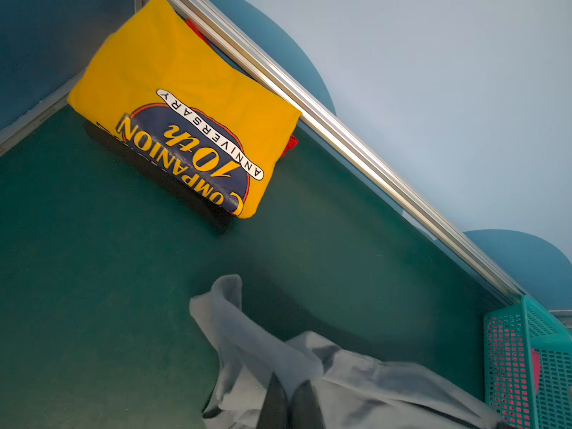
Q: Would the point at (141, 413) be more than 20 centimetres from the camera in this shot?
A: yes
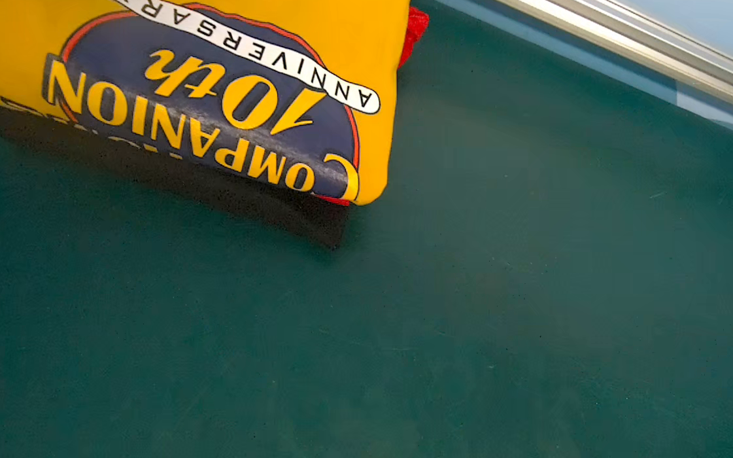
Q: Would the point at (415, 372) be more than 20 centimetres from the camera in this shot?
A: yes
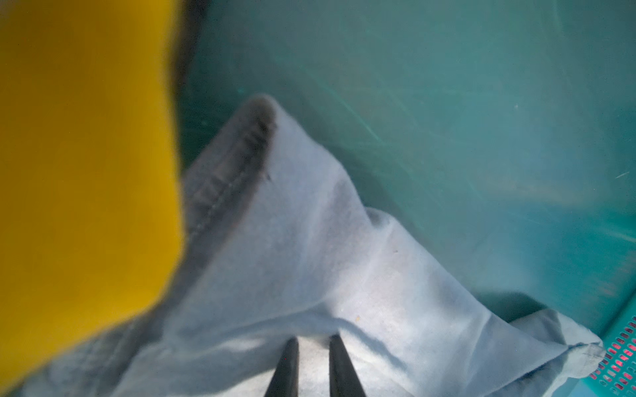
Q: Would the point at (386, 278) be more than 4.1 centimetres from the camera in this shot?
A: yes
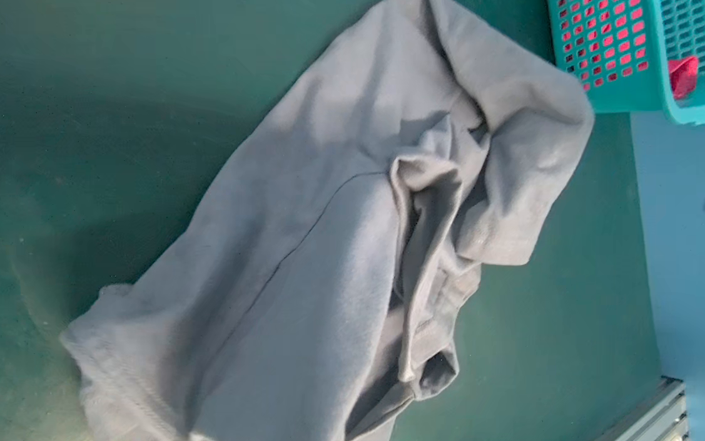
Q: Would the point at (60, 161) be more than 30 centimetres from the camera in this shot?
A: no
